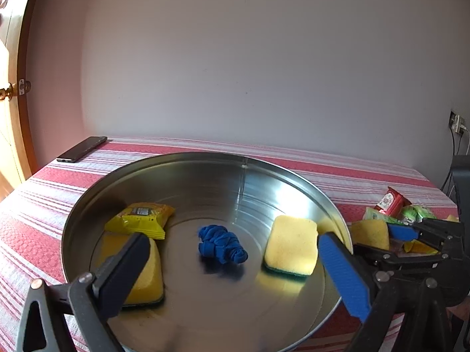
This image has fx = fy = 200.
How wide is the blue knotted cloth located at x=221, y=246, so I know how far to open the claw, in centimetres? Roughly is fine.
That'd be about 4 cm.
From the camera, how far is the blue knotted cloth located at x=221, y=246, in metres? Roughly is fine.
0.18 m from the camera.
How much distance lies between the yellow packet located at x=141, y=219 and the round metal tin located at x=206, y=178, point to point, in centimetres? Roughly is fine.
Just about 13 cm.
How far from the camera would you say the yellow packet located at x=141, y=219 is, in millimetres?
That's 178 mm.
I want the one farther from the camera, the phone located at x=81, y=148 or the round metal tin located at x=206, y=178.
I'd go with the phone.
